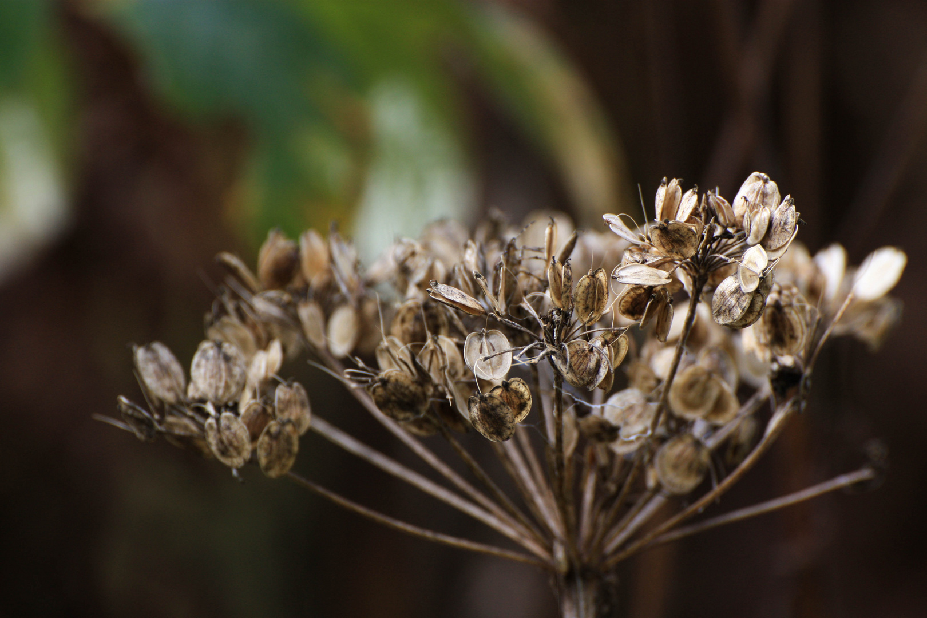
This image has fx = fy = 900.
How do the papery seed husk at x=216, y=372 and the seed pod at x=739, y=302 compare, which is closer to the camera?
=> seed pod
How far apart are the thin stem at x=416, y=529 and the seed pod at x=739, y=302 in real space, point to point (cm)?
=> 5.8
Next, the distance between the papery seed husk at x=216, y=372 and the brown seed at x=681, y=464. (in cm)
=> 7.1
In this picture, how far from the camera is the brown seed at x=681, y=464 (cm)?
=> 13.4
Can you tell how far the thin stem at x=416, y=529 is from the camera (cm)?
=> 13.5
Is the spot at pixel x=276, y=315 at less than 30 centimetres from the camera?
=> yes
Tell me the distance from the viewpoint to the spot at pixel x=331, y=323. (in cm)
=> 15.7
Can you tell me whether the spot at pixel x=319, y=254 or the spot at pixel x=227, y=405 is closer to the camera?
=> spot at pixel x=227, y=405
